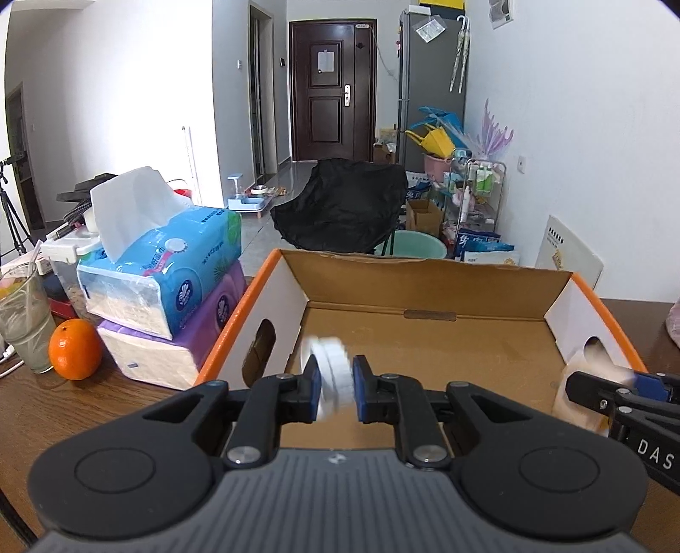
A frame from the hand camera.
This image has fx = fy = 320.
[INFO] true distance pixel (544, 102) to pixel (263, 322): 153.7 centimeters
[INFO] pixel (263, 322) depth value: 25.1 centimeters
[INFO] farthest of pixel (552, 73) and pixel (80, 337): pixel (552, 73)
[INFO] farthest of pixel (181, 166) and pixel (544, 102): pixel (181, 166)
